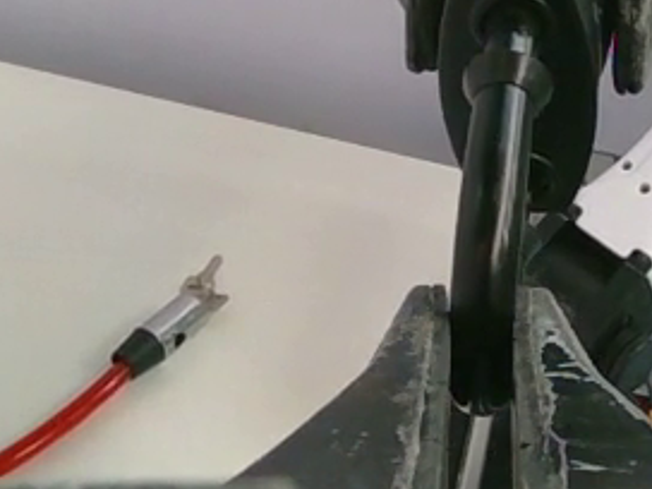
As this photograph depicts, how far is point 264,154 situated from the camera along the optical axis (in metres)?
0.81

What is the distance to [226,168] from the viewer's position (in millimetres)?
790

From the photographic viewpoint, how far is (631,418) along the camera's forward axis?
9.3 cm

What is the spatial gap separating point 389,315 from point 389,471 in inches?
23.61

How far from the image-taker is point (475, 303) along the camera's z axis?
0.415ft

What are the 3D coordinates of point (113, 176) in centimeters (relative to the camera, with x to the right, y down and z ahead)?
(-14.7, -5.0, 77.4)

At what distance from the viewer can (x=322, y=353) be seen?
0.65 meters

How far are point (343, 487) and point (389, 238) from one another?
663 mm

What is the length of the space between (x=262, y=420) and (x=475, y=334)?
49.5 centimetres

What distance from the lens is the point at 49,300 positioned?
2.216 feet

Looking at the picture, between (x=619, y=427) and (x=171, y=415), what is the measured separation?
53.8cm

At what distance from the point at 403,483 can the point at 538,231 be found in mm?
456

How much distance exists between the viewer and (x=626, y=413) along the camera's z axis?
9.4 cm

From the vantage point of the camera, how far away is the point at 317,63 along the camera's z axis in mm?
861

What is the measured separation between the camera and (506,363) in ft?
0.41

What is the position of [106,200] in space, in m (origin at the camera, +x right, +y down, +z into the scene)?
(-0.148, -0.032, 0.752)

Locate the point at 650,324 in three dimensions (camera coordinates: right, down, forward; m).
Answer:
(0.163, 0.041, 0.500)
